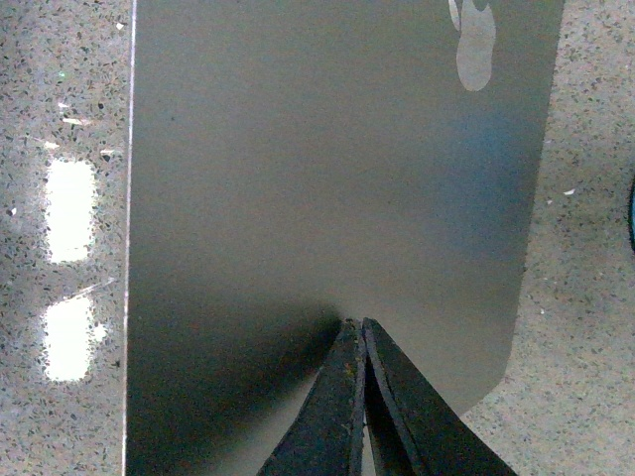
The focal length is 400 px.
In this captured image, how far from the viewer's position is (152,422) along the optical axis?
7.0 centimetres

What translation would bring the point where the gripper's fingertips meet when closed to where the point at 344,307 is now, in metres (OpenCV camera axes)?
(-0.001, -0.006, 0.002)

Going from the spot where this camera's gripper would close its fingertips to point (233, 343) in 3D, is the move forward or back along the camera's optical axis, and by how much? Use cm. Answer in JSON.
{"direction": "back", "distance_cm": 1.9}

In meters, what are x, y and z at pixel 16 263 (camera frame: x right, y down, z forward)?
(-0.163, 0.011, 0.212)

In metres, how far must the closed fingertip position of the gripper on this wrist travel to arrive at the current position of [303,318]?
0.014

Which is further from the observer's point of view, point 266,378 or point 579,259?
point 579,259

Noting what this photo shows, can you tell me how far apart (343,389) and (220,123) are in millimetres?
55

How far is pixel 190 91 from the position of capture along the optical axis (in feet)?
0.229

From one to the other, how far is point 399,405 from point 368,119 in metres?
0.067

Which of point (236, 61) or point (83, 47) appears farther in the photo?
point (83, 47)

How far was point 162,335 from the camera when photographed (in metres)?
0.070

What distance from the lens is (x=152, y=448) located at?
7.0cm

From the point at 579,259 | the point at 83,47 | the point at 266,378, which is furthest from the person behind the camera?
the point at 579,259

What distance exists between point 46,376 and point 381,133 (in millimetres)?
231

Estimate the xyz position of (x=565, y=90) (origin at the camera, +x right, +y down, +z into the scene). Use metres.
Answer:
(0.140, -0.086, 0.222)

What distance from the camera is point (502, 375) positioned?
0.229 metres

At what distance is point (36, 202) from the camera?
20.8 cm

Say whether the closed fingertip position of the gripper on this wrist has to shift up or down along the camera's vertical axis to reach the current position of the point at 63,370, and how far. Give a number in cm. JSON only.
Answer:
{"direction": "down", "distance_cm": 5.0}

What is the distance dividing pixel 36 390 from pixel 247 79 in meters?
0.235

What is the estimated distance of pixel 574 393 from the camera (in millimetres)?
245

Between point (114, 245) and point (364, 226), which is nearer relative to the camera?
point (364, 226)

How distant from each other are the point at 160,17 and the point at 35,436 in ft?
0.843

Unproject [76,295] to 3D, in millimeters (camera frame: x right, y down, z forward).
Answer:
(-133, 29, 216)

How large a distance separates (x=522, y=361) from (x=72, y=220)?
0.893 feet

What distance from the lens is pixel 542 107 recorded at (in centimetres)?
21.4

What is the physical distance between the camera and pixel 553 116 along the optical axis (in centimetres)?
22.3

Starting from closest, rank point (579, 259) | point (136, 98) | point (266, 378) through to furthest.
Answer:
point (136, 98) < point (266, 378) < point (579, 259)
